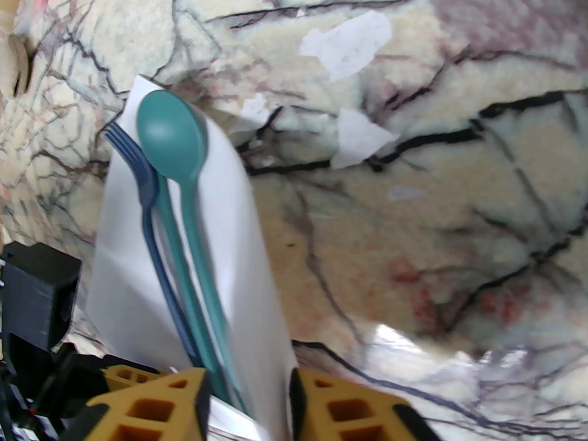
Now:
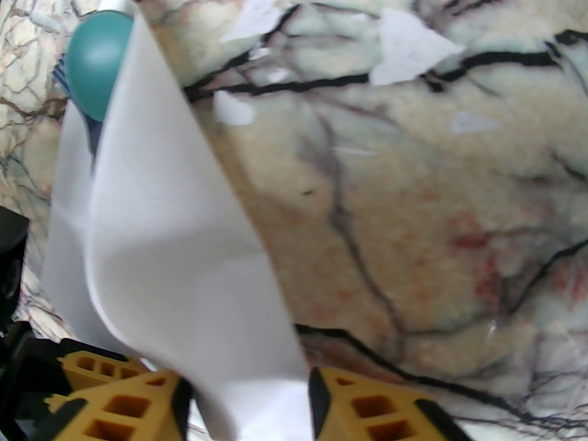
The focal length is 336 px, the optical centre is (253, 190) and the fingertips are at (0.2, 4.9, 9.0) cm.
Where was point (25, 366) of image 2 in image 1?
[72, 376]
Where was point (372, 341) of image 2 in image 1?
[342, 352]
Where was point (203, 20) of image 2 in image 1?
[215, 114]
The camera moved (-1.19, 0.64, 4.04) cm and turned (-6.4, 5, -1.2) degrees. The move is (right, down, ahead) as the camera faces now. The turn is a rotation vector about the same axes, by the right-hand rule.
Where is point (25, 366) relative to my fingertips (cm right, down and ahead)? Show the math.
In image 1: (72, 376)
Lens distortion: small
Corrected for the turn = (72, 376) rotated by (6.4, -5, 1.2) degrees = (40, 334)
Parallax in y = 334 − 366 = -32 px
Pixels from centre = 334 − 190 = 144 px
Depth = (focal length × move down − pixels from centre × move ahead) ÷ parallax = (336 × 0.64 − 144 × 4.04) ÷ (-32) = (215.04 − 581.76) ÷ (-32) = -366.72 ÷ (-32) = 11.5 cm
Right of the camera ≈ -11.4 cm
Down from the camera ≈ 8.8 cm
From the fingertips = (right, down, depth) − fingertips = (-11.4, 8.8, 11.5) − (0.2, 4.9, 9.0) = (-11.6, 3.9, 2.5) cm
Between the fingers? no
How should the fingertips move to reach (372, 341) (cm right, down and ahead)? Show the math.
In image 1: (342, 352)
Lens distortion: small
Corrected for the turn = (342, 352) rotated by (6.4, -5, 1.2) degrees = (305, 307)
Parallax in x = 305 − 372 = -67 px
Pixels from centre = 305 − 253 = 52 px
Depth = (focal length × move right − pixels from centre × move ahead) ÷ parallax = (336 × (-1.19) − 52 × 4.04) ÷ (-67) = (-399.84 − 210.08) ÷ (-67) = -609.92 ÷ (-67) = 9.1 cm
Right of the camera ≈ 3.7 cm
Down from the camera ≈ 4.7 cm
From the fingertips = (right, down, depth) − fingertips = (3.7, 4.7, 9.1) − (0.2, 4.9, 9.0) = (3.5, -0.2, 0.1) cm
Between the fingers? maybe
